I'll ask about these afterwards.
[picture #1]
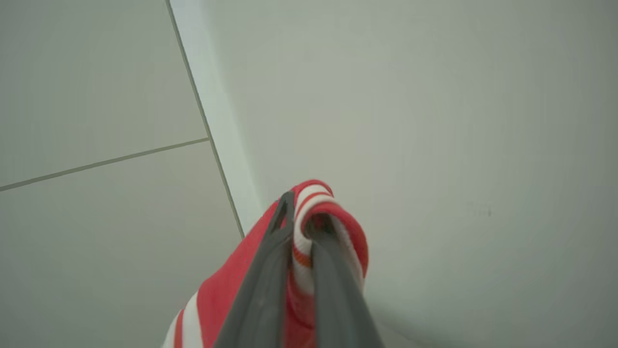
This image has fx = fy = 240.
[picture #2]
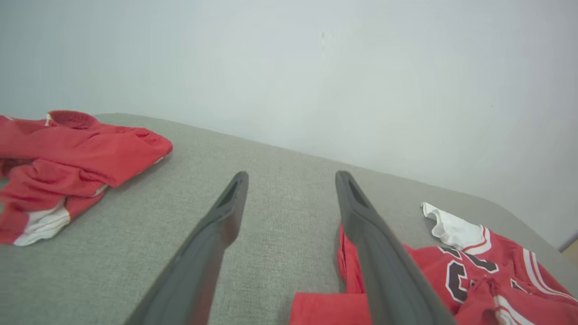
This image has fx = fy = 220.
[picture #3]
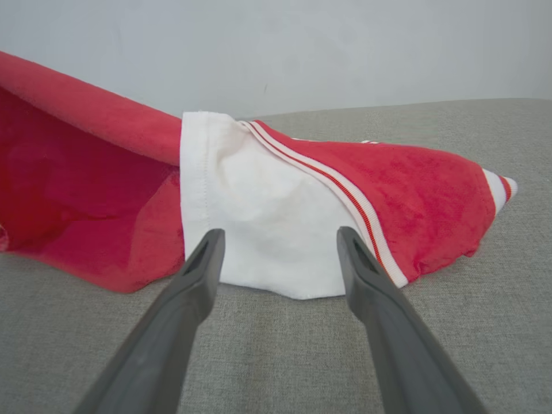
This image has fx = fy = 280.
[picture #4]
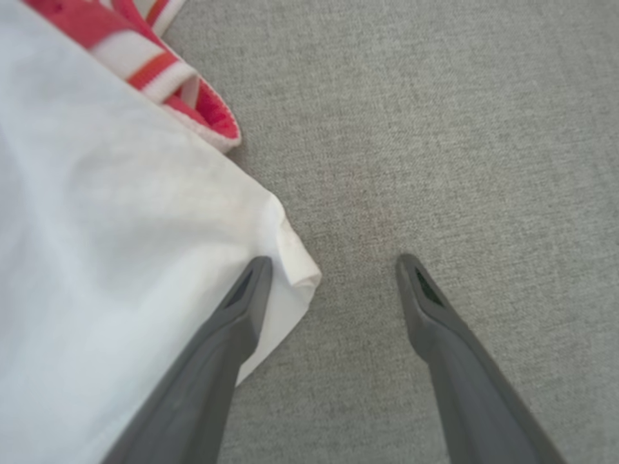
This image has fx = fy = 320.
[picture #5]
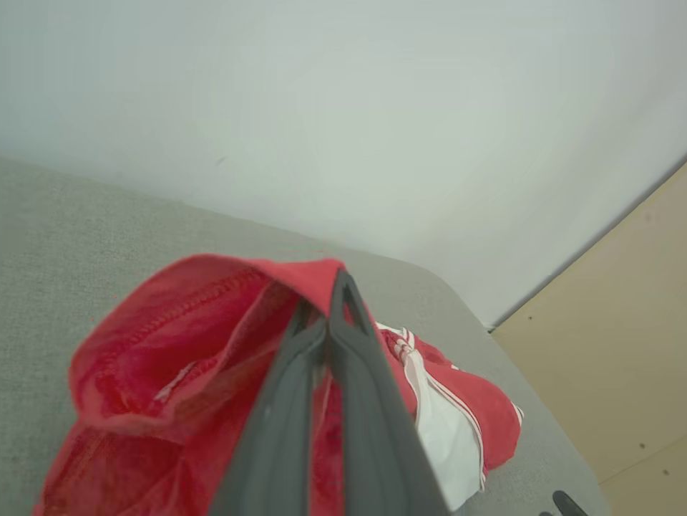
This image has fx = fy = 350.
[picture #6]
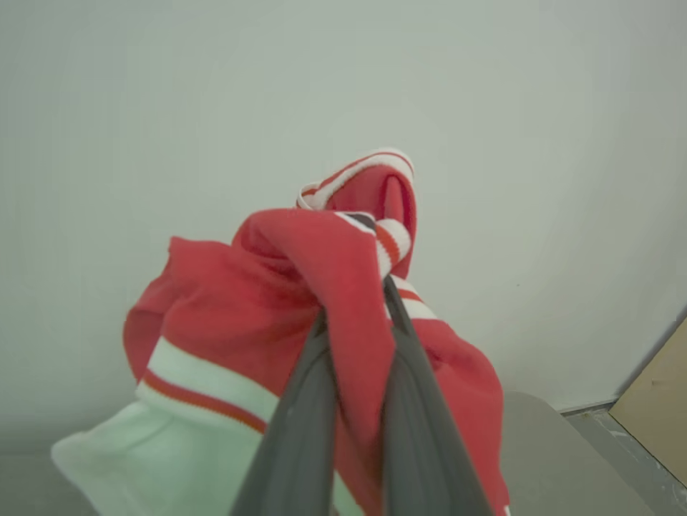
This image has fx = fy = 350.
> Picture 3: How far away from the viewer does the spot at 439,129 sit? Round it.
12 inches
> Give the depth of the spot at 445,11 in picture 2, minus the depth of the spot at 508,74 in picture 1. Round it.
7 inches
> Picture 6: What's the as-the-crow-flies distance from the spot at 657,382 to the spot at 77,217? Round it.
60 inches
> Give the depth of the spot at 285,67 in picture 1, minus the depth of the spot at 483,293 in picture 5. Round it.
-21 inches
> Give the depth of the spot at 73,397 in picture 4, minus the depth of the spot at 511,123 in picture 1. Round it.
-10 inches
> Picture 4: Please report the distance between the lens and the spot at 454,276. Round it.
4 inches
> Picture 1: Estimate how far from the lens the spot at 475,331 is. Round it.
19 inches
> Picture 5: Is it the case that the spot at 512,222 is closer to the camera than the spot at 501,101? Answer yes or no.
no
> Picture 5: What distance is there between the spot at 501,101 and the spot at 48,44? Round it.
28 inches
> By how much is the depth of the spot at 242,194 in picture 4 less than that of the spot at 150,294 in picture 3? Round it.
3 inches
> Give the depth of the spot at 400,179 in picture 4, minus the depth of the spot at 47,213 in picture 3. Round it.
-5 inches
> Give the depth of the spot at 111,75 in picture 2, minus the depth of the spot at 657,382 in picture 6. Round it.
-19 inches
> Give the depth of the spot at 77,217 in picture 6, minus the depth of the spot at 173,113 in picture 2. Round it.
-8 inches
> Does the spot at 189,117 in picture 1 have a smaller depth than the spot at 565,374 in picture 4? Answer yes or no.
no
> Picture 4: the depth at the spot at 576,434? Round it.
3 inches
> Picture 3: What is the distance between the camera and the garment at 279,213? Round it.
7 inches
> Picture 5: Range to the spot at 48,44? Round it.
14 inches
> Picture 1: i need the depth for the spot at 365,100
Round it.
20 inches
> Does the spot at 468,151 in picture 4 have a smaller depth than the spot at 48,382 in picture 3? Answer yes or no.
yes
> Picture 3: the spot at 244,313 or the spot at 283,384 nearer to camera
the spot at 283,384
